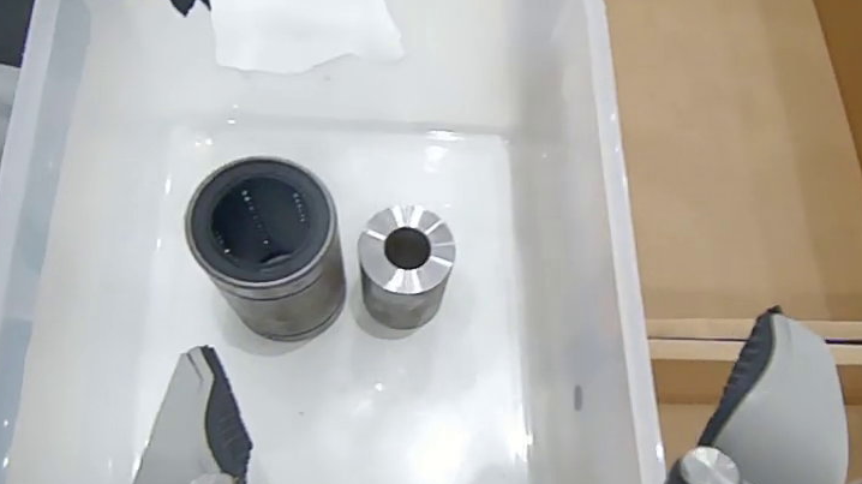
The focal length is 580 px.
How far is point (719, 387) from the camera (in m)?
0.256
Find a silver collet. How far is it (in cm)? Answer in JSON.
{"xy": [405, 268], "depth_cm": 24.4}
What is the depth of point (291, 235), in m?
0.236
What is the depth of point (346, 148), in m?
0.293
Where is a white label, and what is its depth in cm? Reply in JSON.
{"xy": [299, 21], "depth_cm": 23.2}
